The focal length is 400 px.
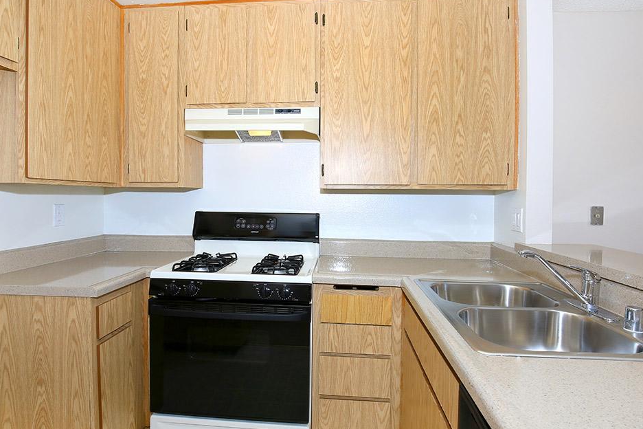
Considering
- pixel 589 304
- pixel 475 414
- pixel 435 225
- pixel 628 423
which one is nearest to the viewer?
pixel 628 423

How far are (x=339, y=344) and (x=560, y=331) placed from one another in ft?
3.06

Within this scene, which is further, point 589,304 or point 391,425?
point 391,425

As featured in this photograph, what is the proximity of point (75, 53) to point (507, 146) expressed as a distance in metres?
2.15

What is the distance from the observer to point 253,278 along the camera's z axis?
72.5 inches

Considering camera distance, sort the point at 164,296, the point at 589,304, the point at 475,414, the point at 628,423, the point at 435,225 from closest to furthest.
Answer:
the point at 628,423 → the point at 475,414 → the point at 589,304 → the point at 164,296 → the point at 435,225

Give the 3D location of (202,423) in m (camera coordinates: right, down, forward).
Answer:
(-0.57, 0.99, 1.87)

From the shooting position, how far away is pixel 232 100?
2173 mm

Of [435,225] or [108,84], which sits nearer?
[108,84]

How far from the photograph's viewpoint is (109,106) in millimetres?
2114

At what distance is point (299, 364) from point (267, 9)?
1824mm

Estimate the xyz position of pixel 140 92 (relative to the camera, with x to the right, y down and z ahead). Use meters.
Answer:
(-1.01, -0.68, 2.21)

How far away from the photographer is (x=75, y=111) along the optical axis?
1.85 metres

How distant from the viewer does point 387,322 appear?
1902 millimetres

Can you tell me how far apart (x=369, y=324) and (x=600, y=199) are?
166cm

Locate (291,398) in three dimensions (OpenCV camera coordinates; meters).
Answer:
(-0.14, 0.86, 1.85)

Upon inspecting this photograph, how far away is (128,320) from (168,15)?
1.63 meters

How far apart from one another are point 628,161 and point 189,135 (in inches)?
101

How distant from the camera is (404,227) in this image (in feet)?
8.15

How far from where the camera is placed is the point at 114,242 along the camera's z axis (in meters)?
2.53

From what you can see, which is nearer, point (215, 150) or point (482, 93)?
point (482, 93)

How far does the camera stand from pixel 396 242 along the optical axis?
244 centimetres

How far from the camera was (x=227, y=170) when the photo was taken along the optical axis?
2.52 metres
